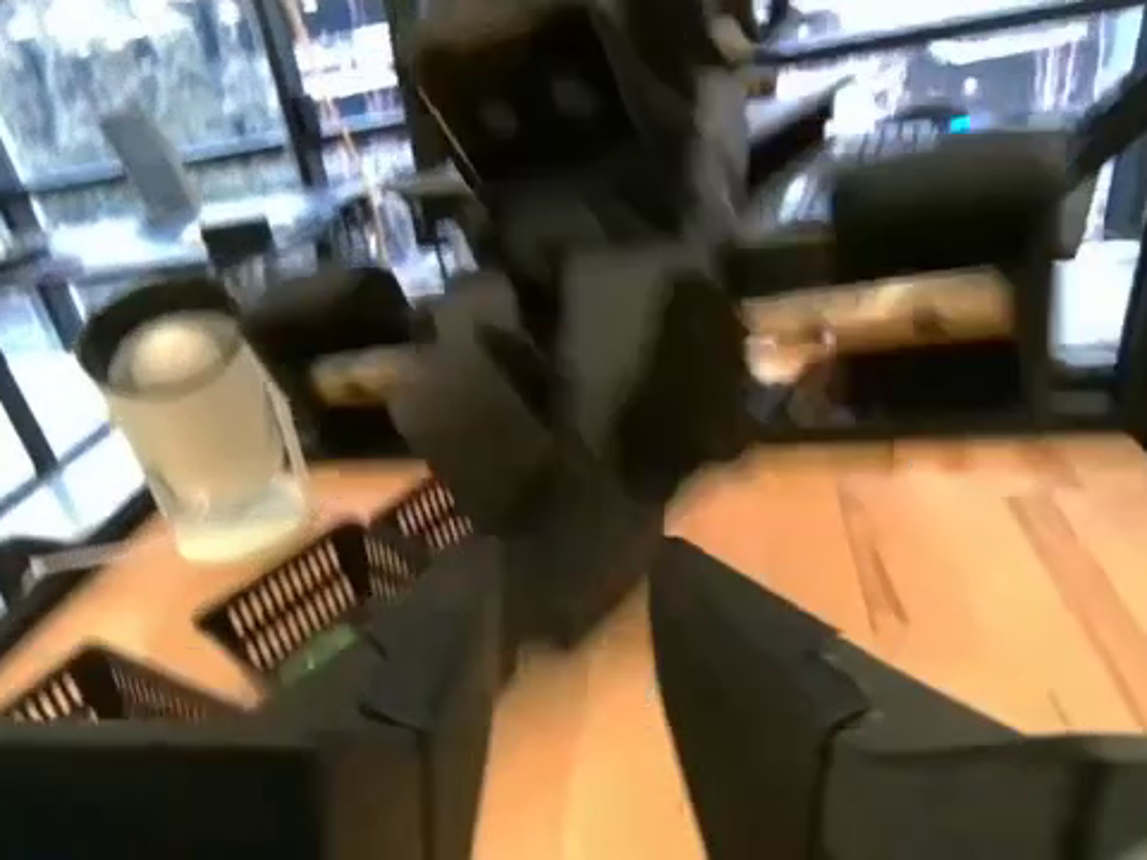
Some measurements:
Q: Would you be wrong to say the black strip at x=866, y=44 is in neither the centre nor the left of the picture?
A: No.
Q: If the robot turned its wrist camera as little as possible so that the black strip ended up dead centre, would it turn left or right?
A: Right.
